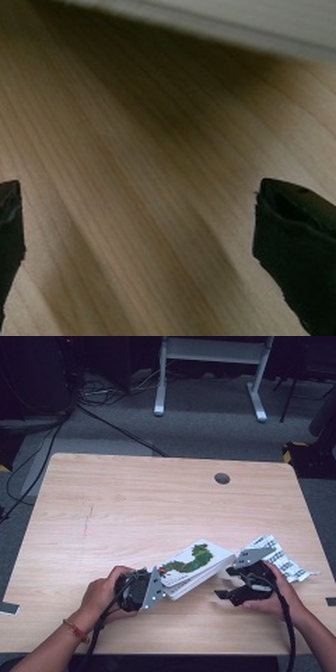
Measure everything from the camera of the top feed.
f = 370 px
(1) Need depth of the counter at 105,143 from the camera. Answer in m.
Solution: Its depth is about 0.131m.
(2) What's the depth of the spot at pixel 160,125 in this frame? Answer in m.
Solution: 0.136m, roughly.
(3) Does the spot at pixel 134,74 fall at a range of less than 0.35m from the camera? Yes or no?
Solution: yes
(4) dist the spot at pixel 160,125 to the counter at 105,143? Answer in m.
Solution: roughly 0.021m
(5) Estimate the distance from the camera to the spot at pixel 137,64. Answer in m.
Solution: 0.145m from the camera.
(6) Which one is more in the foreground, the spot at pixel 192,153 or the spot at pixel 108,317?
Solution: Going with the spot at pixel 108,317.
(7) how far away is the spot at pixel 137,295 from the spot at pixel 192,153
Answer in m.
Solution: That's roughly 0.051m.
